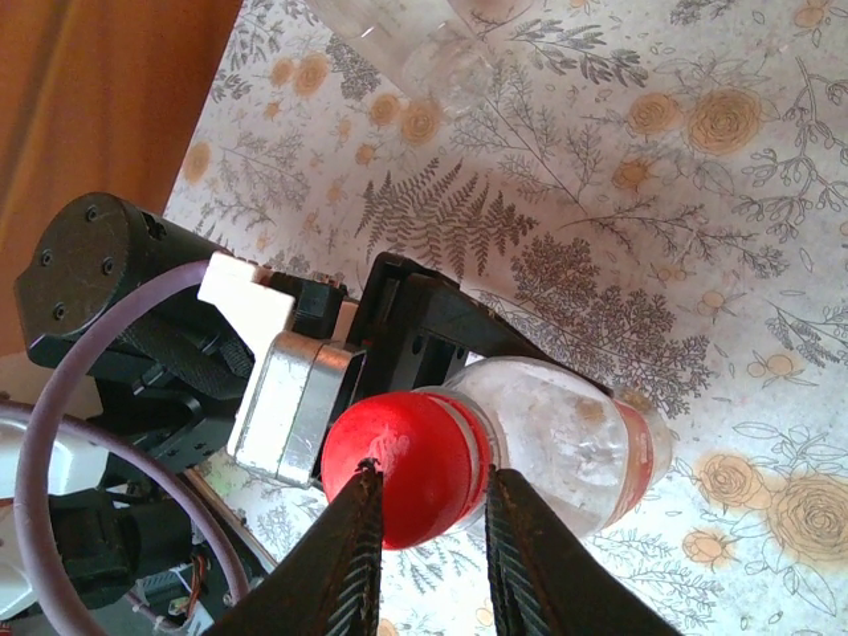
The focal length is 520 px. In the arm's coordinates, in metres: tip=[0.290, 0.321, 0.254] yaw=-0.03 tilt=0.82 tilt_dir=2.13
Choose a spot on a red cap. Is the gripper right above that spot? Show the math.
Red cap: pixel (425, 440)
Going straight down, the gripper lands at: (458, 489)
Error right in the picture ≈ -0.006 m
Error up in the picture ≈ 0.010 m
Picture right, in the arm's axes = (cos(yaw), sin(yaw)) = (cos(-0.03), sin(-0.03)) = (1.000, -0.030)
Picture up, in the arm's axes = (-sin(yaw), cos(yaw)) = (0.030, 1.000)
Move = error right × picture right + error up × picture up = -0.006 × (1.000, -0.030) + 0.010 × (0.030, 1.000) = (-0.006, 0.010) m
Goal = tip + move = (0.290, 0.321) + (-0.006, 0.010) = (0.284, 0.331) m
Length of the move = √((-0.006)² + 0.010²) = 0.012 m
Lined up (within 0.02 m)? 0.012 < 0.02, so yes
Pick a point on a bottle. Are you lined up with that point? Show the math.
Bottle: pixel (416, 40)
Going straight down, the gripper lands at: (458, 489)
Error right in the picture ≈ -0.105 m
Error up in the picture ≈ 0.254 m
Picture right, in the arm's axes = (cos(yaw), sin(yaw)) = (cos(-0.03), sin(-0.03)) = (1.000, -0.030)
Picture up, in the arm's axes = (-sin(yaw), cos(yaw)) = (0.030, 1.000)
Move = error right × picture right + error up × picture up = -0.105 × (1.000, -0.030) + 0.254 × (0.030, 1.000) = (-0.097, 0.257) m
Goal = tip + move = (0.290, 0.321) + (-0.097, 0.257) = (0.193, 0.578) m
Length of the move = √((-0.097)² + 0.257²) = 0.275 m
Lined up (within 0.02 m)? 0.275 ≥ 0.02, so no
